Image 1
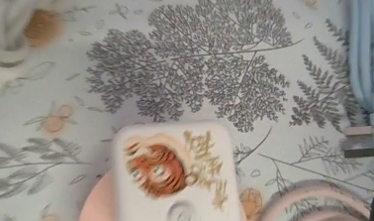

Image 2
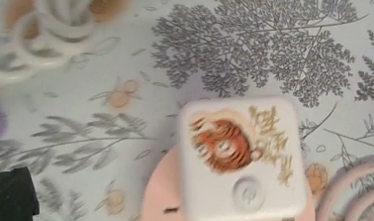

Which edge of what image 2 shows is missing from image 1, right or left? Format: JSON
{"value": "left"}
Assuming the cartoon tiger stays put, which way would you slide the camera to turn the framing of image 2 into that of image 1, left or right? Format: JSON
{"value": "right"}
